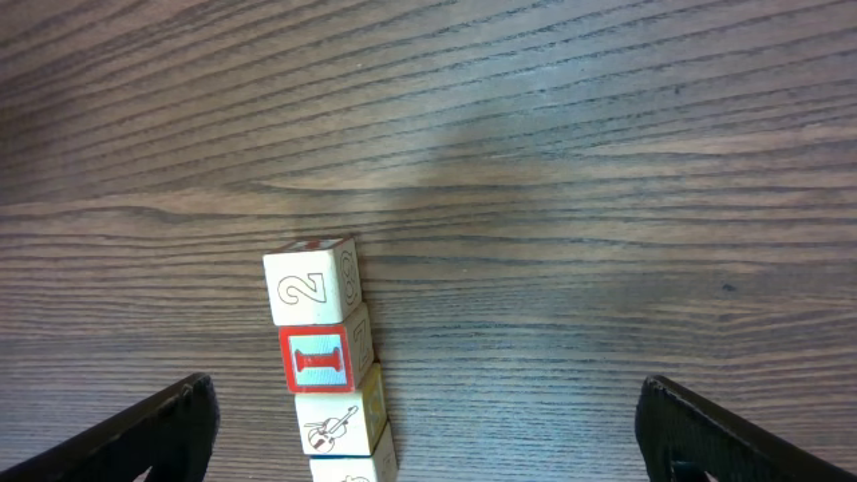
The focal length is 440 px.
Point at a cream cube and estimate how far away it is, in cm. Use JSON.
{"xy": [311, 268], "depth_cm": 17.2}
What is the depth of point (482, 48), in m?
0.175
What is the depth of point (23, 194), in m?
0.222
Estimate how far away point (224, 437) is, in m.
0.229
